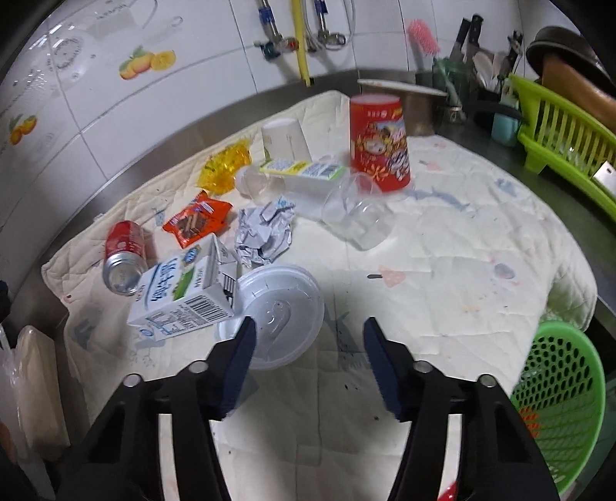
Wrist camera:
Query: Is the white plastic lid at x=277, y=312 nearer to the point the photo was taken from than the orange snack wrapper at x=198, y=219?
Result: yes
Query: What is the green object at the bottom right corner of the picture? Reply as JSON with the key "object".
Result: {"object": "plastic basket"}
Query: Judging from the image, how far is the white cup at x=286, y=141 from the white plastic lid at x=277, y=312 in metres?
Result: 0.220 m
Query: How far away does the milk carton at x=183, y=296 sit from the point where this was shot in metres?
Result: 0.157 m
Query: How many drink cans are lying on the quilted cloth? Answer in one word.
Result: One
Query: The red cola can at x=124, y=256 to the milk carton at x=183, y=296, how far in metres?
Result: 0.139 m
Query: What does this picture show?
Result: A robot gripper reaches over a quilted white cloth on a kitchen counter, where a carton, a can, crumpled wrappers, a round white lid and other packaging are gathered near a tiled wall.
